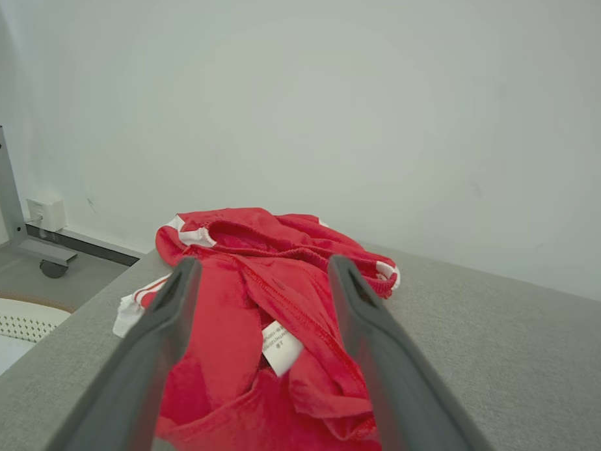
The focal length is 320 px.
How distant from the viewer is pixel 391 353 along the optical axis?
0.070 metres

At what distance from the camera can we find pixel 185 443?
149mm

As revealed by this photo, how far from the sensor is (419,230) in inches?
26.88

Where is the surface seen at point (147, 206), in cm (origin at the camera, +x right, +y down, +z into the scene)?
(-39.2, -5.0, 78.1)

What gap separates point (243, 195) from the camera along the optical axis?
0.722 meters

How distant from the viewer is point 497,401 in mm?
254

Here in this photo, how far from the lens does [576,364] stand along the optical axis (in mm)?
311

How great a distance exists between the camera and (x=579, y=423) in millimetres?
249

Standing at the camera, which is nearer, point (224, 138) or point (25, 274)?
point (224, 138)

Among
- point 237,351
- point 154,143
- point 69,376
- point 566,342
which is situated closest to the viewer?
point 237,351

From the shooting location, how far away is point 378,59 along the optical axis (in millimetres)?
587

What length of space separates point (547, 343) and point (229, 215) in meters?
0.350

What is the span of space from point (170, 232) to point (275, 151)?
0.357 m

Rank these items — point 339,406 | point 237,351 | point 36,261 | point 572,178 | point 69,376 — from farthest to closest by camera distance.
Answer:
point 36,261
point 572,178
point 69,376
point 237,351
point 339,406

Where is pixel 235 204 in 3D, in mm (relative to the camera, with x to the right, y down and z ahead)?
(-152, -49, 733)

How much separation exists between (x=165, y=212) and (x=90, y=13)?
0.459 meters

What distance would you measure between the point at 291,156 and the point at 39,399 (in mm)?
572

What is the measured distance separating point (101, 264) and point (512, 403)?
0.961 metres

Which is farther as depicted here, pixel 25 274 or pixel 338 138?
pixel 25 274

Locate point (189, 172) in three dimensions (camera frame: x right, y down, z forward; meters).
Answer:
(-0.258, -0.125, 0.725)

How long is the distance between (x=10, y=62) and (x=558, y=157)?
1.208 m

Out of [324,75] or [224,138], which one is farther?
[224,138]

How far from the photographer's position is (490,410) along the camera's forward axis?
24.5 centimetres
